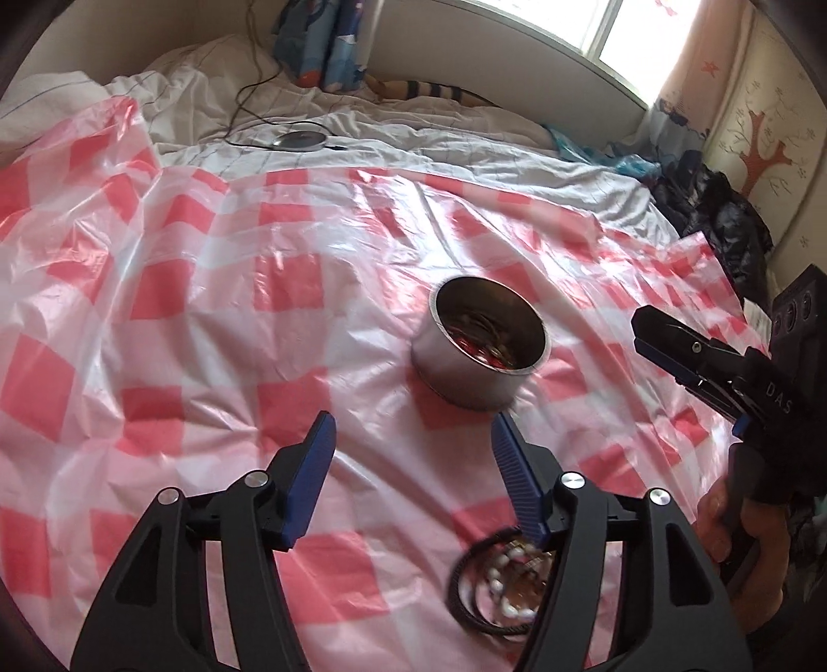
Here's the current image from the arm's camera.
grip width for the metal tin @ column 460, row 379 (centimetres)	8.6
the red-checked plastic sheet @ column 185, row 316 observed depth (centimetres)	19.2
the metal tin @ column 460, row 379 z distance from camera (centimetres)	21.1
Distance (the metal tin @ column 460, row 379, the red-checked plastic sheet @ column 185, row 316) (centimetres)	20.5
